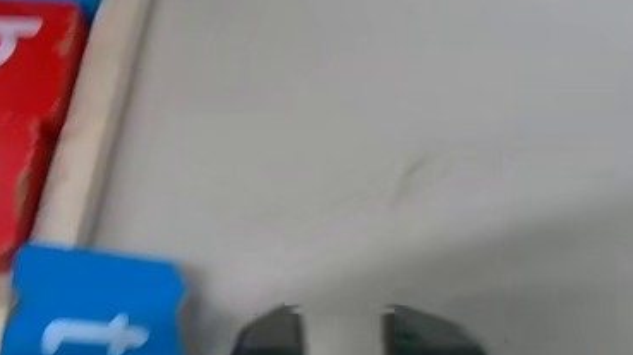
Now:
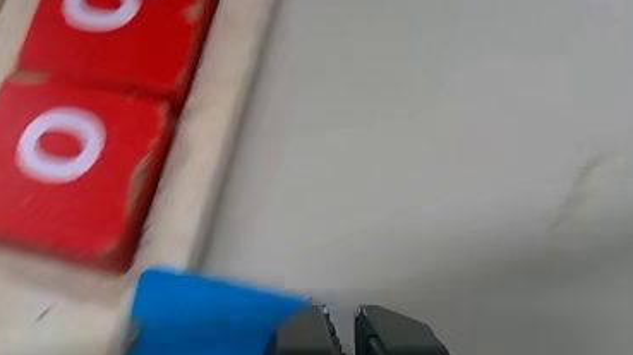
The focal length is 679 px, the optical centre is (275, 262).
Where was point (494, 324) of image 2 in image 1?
[341, 299]
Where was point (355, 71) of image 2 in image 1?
[214, 88]
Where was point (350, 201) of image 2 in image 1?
[213, 202]
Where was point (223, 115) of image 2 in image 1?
[95, 136]
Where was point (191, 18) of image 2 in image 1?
[62, 52]
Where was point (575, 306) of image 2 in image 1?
[410, 277]
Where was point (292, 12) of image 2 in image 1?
[157, 40]
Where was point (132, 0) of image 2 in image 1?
[9, 41]
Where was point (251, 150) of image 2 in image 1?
[124, 164]
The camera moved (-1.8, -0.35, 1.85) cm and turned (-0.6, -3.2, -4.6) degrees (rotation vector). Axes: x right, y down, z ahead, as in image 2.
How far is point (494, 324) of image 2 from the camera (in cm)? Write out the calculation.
Same point in image 1: (341, 299)
Lens distortion: small
With the camera's turn undone = (341, 299) rotated by (0.6, 3.2, 4.6) degrees = (377, 299)
Shift in x = 377 - 494 = -117 px
Pixels from centre = 377 - 275 = 102 px
Depth = (focal length * move right - pixels from centre * move ahead) / shift = (679 * (-1.8) - 102 * 1.85) / (-117) = (-1222.2 - 188.7) / (-117) = -1410.9 / (-117) = 12.1 cm
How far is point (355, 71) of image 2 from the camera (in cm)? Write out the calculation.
Same point in image 1: (214, 88)
Lens distortion: small
With the camera's turn undone = (214, 88) rotated by (0.6, 3.2, 4.6) degrees = (266, 78)
Shift in x = 266 - 355 = -89 px
Pixels from centre = 266 - 275 = -9 px
Depth = (focal length * move right - pixels from centre * move ahead) / shift = (679 * (-1.8) - (-9) * 1.85) / (-89) = (-1222.2 - (-16.65)) / (-89) = -1205.55 / (-89) = 13.5 cm
